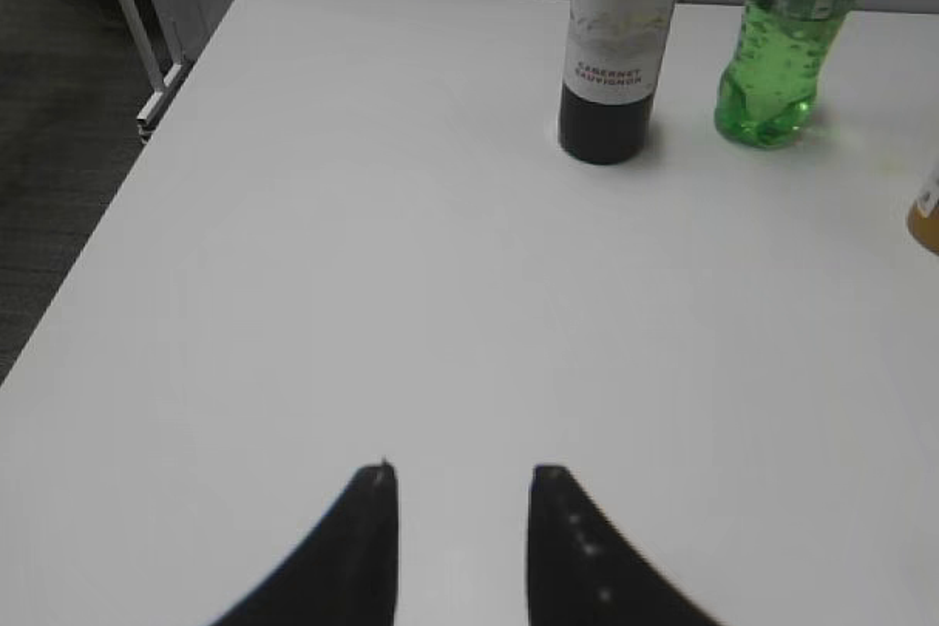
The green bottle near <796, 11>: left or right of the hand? Right.
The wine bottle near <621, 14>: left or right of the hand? Right.
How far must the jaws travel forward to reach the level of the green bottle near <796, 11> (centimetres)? 39.1 centimetres.
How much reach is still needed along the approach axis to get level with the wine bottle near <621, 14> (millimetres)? 358 millimetres.
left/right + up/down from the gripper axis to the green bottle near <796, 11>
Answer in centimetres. 20.2 centimetres right and 8.6 centimetres up.
